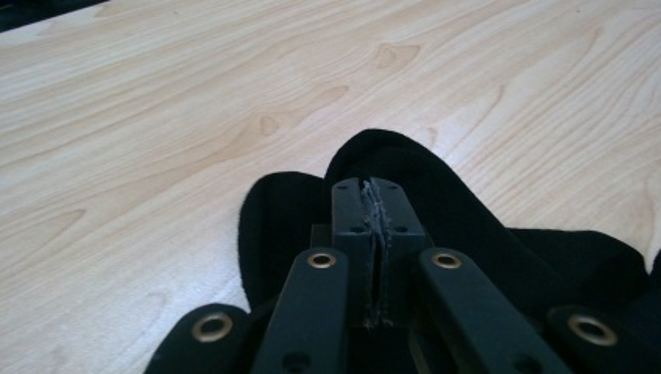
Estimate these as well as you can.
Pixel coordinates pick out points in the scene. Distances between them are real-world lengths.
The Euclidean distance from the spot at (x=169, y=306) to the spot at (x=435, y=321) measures 126 mm.
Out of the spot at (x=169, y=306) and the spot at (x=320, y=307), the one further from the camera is the spot at (x=169, y=306).
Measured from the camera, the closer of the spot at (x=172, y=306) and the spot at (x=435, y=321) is the spot at (x=435, y=321).
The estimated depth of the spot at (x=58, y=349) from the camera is 138 mm.
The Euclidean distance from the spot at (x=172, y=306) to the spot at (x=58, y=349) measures 46 mm.
